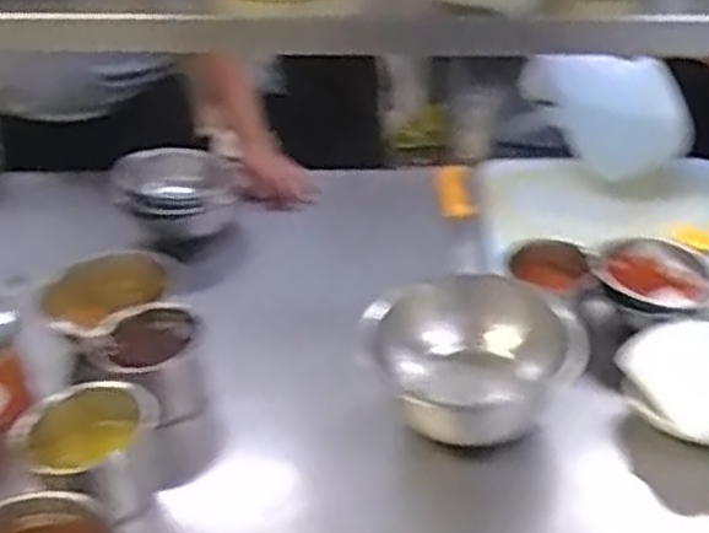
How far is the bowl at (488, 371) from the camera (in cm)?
101.7
